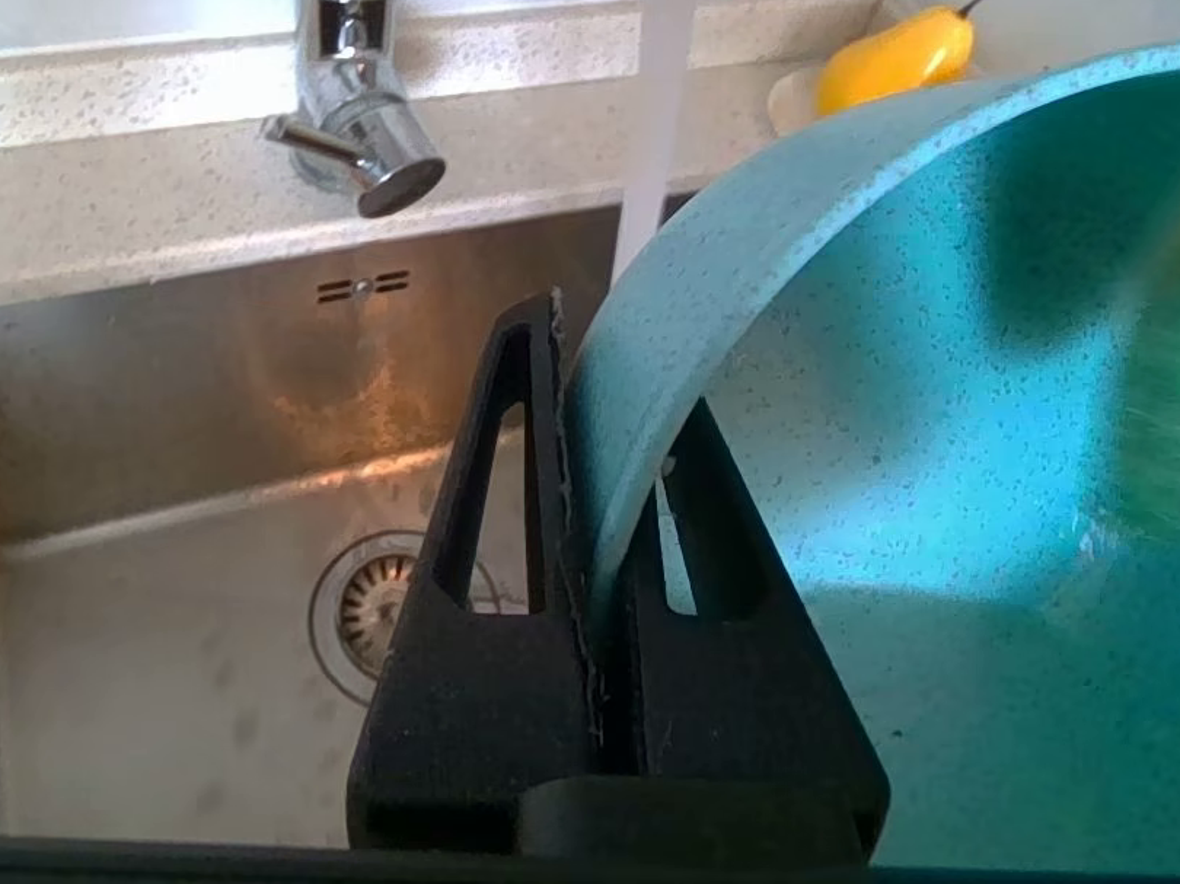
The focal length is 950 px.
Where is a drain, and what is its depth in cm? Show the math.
Location: (363, 583)
Opposite edges: (333, 681), (378, 534)
Size in the image = sqrt((378 - 333)^2 + (681 - 534)^2) = 154 px
True size ≈ 9.4 cm
Distance = focal length * true size / size in the image = 950 * 9.4 / 154 = 58.0 cm
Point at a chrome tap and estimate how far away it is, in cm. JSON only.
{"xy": [356, 139], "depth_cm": 41.3}
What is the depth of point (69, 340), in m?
0.456
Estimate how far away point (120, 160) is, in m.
0.475
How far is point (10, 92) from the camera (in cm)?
45.4
